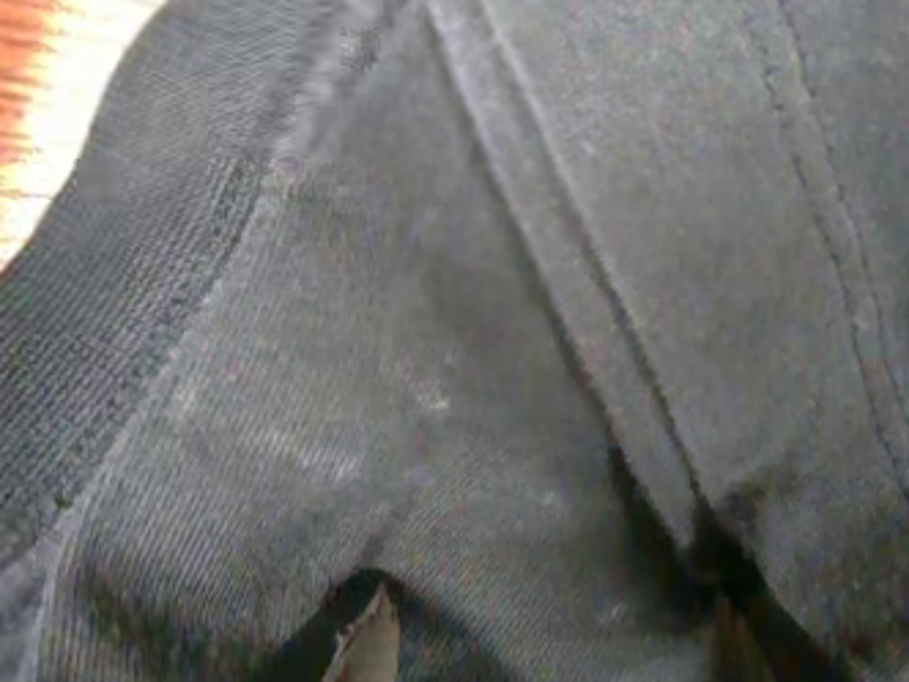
Question: Quick one: depth of the long dark cloth garment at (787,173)?
Answer: 10.5 cm

Question: pointing at the long dark cloth garment: required horizontal and vertical move
Answer: Right 2.8 cm, up 4.0 cm

